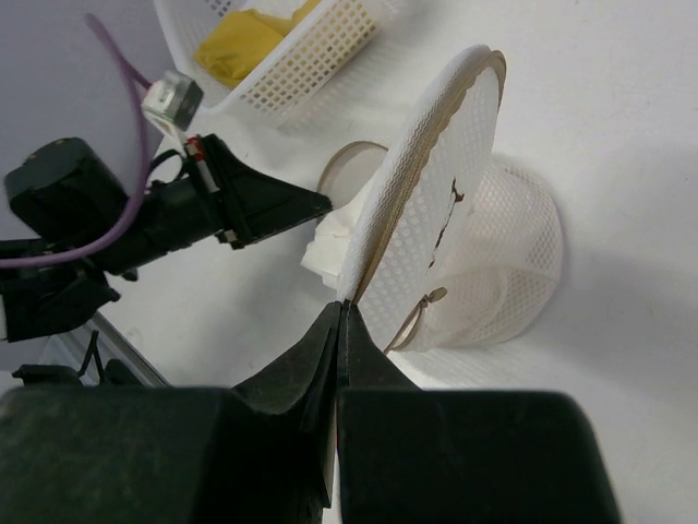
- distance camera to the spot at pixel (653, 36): 35 cm
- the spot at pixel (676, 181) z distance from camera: 32 cm
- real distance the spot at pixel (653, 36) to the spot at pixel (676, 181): 13 cm
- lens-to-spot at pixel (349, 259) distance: 13 cm
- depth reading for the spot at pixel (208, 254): 57 cm
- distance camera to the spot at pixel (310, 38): 45 cm
